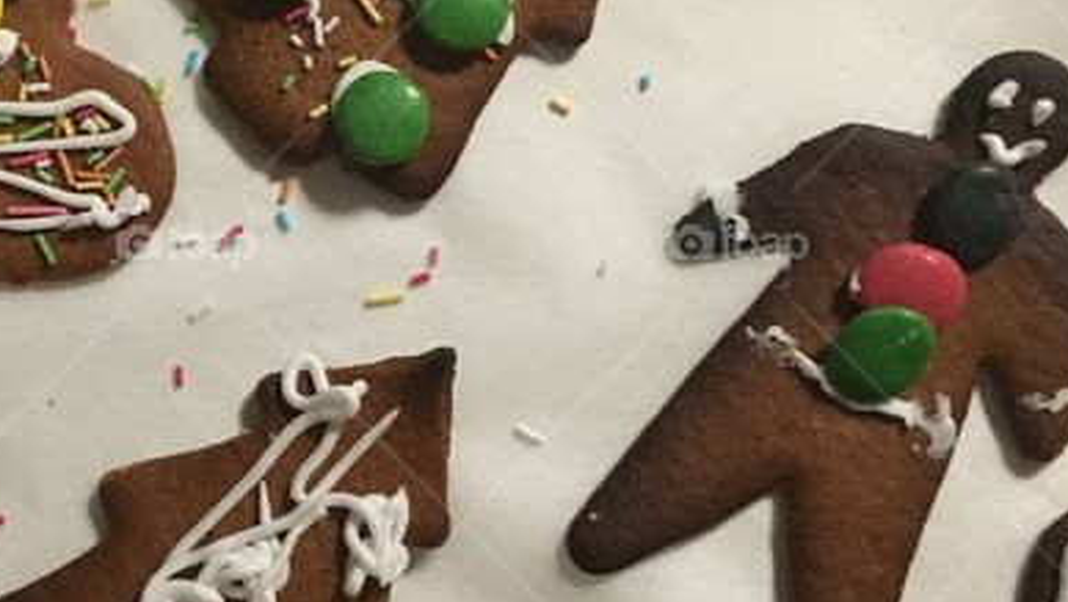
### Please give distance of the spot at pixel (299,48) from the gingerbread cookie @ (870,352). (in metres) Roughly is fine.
0.09 metres.

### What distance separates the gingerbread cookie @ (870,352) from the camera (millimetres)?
427 millimetres.

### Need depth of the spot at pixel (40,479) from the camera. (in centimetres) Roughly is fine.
44 centimetres.

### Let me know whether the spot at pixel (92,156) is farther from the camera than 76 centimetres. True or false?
False.

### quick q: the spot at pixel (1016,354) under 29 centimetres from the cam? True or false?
False.

